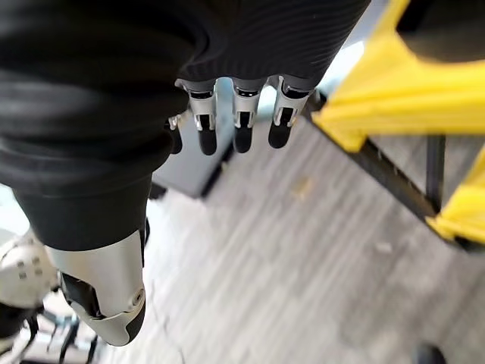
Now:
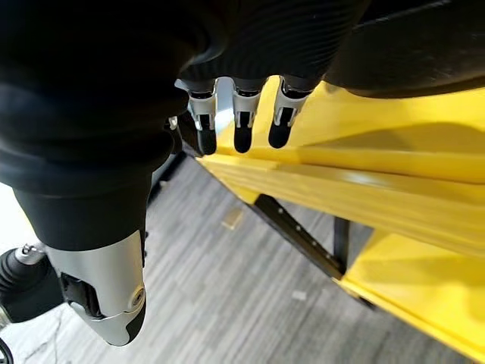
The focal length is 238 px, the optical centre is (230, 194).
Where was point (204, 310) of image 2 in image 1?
[285, 268]
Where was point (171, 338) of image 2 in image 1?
[257, 294]
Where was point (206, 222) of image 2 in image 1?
[273, 193]
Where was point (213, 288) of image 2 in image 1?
[290, 249]
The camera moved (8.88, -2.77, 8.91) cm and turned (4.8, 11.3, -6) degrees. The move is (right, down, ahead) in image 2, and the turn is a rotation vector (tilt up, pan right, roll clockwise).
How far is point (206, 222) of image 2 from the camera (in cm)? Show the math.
Same point in image 1: (273, 193)
Lens distortion: small
With the camera's turn undone = (273, 193) rotated by (-4.8, -11.3, 6) degrees = (225, 215)
Parallax in x = 225 − 206 = 19 px
Pixels from centre = 225 − 230 = -5 px
Depth = (focal length × move right − pixels from centre × move ahead) / parallax = (238 × 8.88 − (-5) × 8.91) / 19 = (2113.44 − (-44.55)) / 19 = 2157.99 / 19 = 113.6 cm
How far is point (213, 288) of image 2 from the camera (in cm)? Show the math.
Same point in image 1: (290, 249)
Lens distortion: small
With the camera's turn undone = (290, 249) rotated by (-4.8, -11.3, 6) degrees = (236, 272)
Parallax in x = 236 − 213 = 23 px
Pixels from centre = 236 − 230 = 6 px
Depth = (focal length × move right − pixels from centre × move ahead) / parallax = (238 × 8.88 − 6 × 8.91) / 23 = (2113.44 − 53.46) / 23 = 2059.98 / 23 = 89.6 cm
